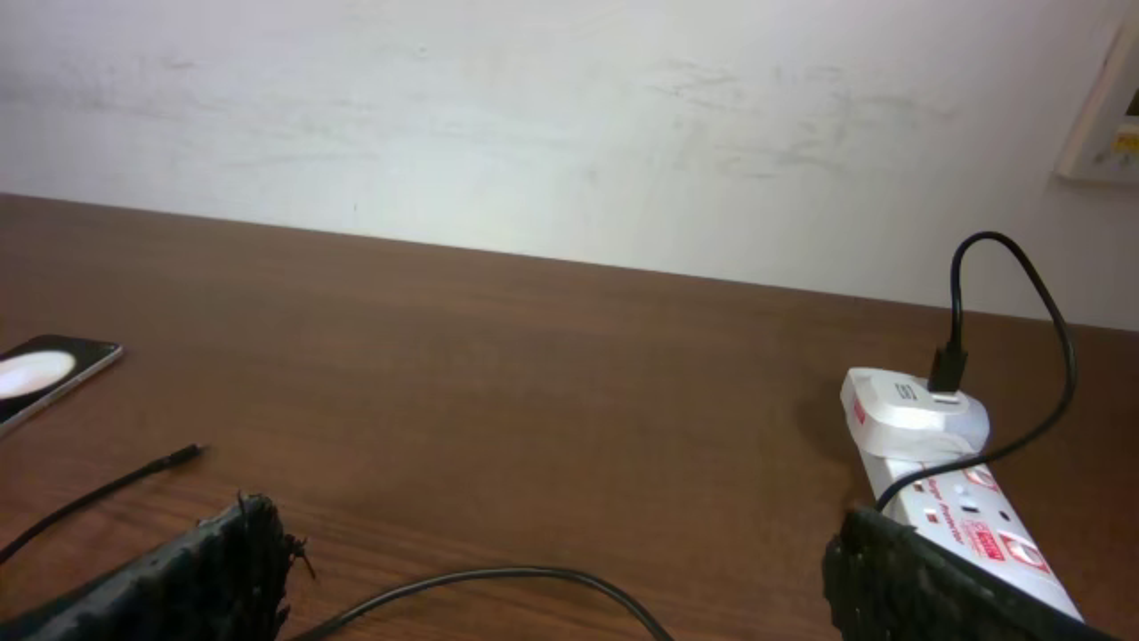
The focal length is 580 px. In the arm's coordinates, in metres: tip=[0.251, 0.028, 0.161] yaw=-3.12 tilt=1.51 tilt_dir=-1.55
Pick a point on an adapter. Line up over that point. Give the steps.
Adapter: pixel (912, 408)
Spot straight below the gripper: below the image
Error right in the image ≈ 0.219 m
Error up in the image ≈ 0.218 m
Image right, in the arm's axes = (cos(yaw), sin(yaw)) = (cos(-3.12), sin(-3.12)) = (-1.000, -0.022)
Image up, in the arm's axes = (-sin(yaw), cos(yaw)) = (0.022, -1.000)
Move = error right × image right + error up × image up = 0.219 × (-1.000, -0.022) + 0.218 × (0.022, -1.000) = (-0.214, -0.223) m
New position = tip + move = (0.251, 0.028) + (-0.214, -0.223) = (0.037, -0.195) m
Length of the move = √((-0.214)² + (-0.223)²) = 0.309 m
Lined up already (within 0.02 m)? 0.309 ≥ 0.02, so no
